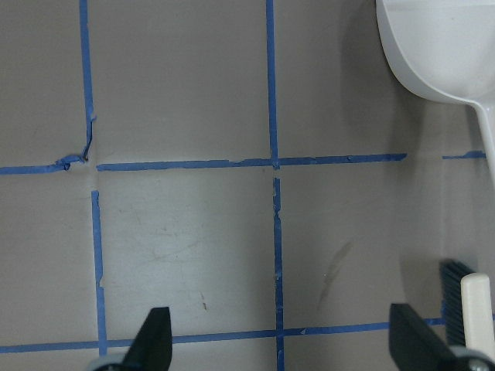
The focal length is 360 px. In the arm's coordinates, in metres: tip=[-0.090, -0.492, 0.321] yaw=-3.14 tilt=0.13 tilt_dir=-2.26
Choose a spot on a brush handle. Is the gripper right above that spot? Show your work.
Brush handle: at (475, 285)
Going straight down, the gripper lands at: (240, 226)
Gap right in the picture ≈ 0.297 m
Gap up in the picture ≈ -0.077 m
Picture right, in the arm's axes = (cos(yaw), sin(yaw)) = (cos(-3.14), sin(-3.14)) = (-1.000, -0.002)
Picture up, in the arm's axes = (-sin(yaw), cos(yaw)) = (0.002, -1.000)
Move = gap right × picture right + gap up × picture up = 0.297 × (-1.000, -0.002) + (-0.077) × (0.002, -1.000) = (-0.297, 0.076) m
New position = tip + move = (-0.090, -0.492) + (-0.297, 0.076) = (-0.387, -0.416) m
Length of the move = √((-0.297)² + 0.076²) = 0.307 m
Lined up (within 0.02 m)? 0.307 ≥ 0.02, so no
